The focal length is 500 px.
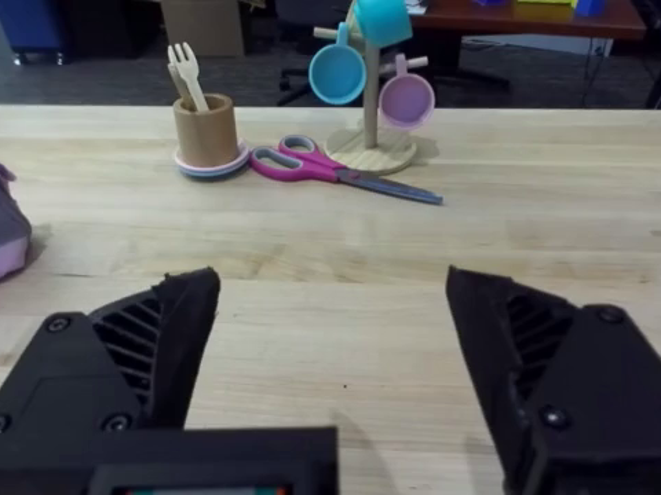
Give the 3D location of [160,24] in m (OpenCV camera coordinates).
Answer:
(-1.185, -1.563, 3.484)

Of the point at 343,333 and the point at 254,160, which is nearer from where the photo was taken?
the point at 343,333

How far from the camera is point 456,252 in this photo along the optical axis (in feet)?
1.396

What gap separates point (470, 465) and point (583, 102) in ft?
8.553

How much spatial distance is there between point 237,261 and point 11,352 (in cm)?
17.3

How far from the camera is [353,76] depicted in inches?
19.02

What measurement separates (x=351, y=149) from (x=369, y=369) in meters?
0.276

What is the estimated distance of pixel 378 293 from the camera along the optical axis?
0.391 meters

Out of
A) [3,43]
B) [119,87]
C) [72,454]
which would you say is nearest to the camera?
[72,454]

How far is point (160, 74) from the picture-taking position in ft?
9.684

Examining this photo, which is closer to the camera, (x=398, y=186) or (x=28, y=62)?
(x=398, y=186)

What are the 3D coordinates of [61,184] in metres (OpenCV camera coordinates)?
(-0.277, -0.065, 0.517)

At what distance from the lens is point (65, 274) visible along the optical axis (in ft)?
1.364

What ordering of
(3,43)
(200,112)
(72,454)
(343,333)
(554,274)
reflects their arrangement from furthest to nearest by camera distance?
1. (3,43)
2. (200,112)
3. (554,274)
4. (343,333)
5. (72,454)

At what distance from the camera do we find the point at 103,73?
2.992m

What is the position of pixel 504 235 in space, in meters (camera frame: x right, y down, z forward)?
(0.152, -0.010, 0.440)

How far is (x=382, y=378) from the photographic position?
333 mm

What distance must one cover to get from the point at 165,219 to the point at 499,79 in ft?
8.196

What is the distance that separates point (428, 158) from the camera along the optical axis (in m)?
0.540

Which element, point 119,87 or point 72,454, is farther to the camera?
point 119,87

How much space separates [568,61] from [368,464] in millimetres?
3141

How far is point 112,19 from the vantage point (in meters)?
3.015

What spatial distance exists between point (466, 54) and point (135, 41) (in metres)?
2.060
